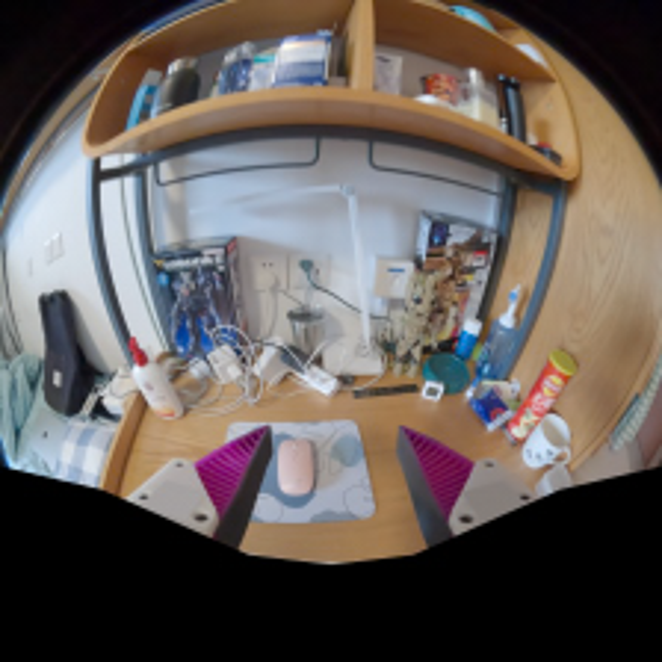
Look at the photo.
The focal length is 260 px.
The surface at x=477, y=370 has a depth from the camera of 64.9 cm.
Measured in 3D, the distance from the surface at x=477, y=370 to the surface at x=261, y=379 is 58.0 cm.
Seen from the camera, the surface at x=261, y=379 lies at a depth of 56.2 cm.
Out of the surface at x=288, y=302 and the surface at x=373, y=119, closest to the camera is the surface at x=373, y=119.
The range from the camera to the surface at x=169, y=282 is 51.7 cm.
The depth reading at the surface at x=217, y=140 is 31.8 cm.
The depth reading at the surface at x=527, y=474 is 37.5 cm.
